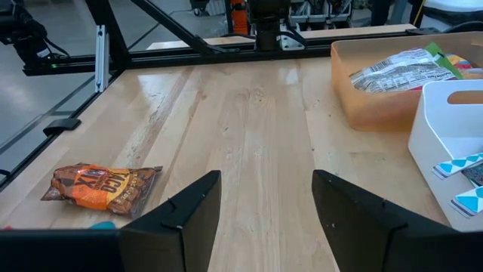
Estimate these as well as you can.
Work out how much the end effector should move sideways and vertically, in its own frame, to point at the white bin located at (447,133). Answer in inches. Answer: 10 in to the right; 2 in down
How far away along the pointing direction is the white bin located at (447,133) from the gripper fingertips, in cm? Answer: 20 cm
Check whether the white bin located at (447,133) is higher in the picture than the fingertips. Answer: yes
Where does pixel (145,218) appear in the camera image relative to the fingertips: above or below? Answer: below
